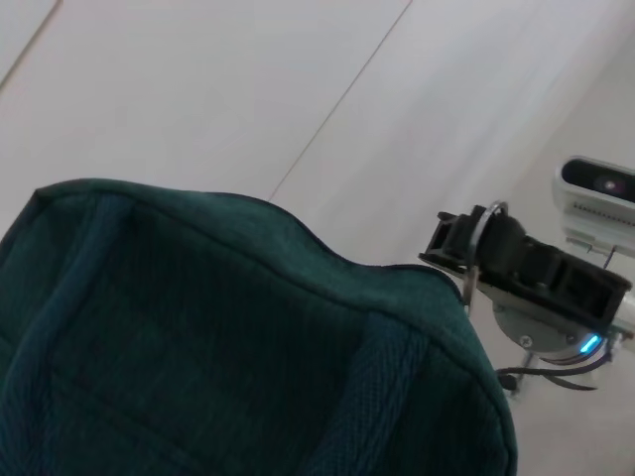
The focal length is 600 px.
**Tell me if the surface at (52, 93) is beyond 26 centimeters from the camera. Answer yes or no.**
Yes

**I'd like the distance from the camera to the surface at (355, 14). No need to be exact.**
Around 65 centimeters

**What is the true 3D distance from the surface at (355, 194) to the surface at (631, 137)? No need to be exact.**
Around 112 centimeters

